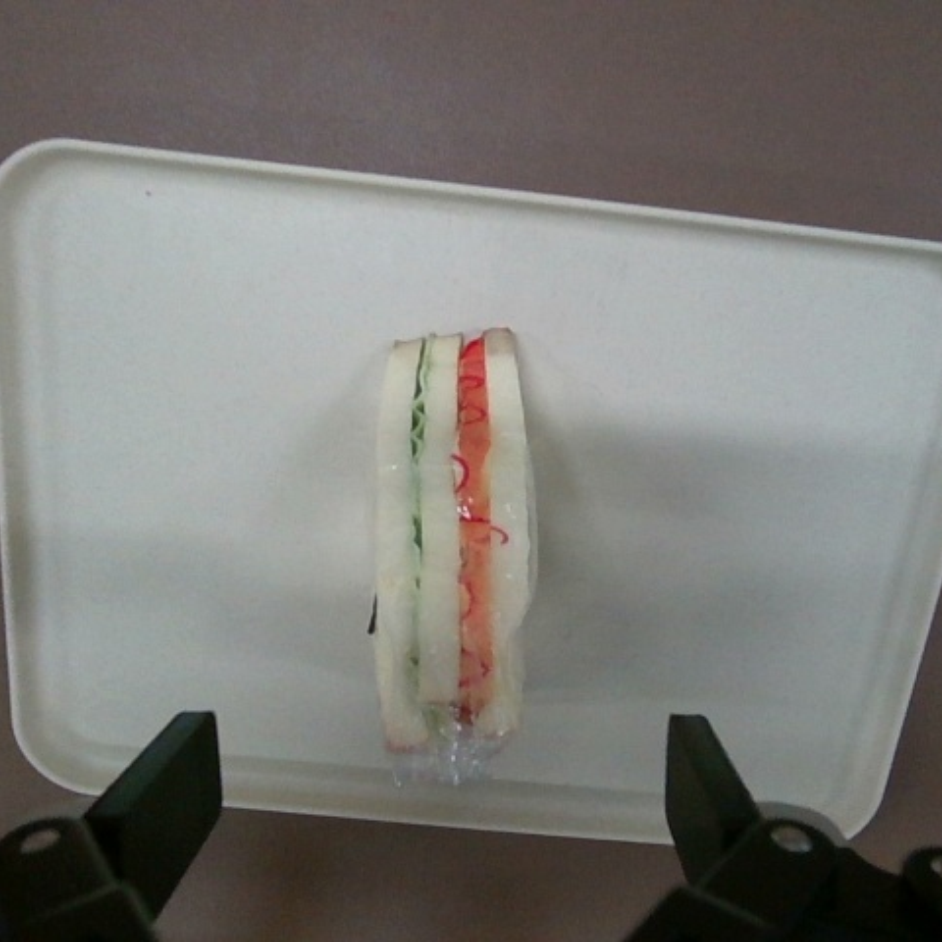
The in-plane displacement between the gripper axis and the tray at (167,395) amounts to 117 millimeters to the left and 63 millimeters up.
To be level with the tray at (167,395), the gripper must still advance 142 millimeters.
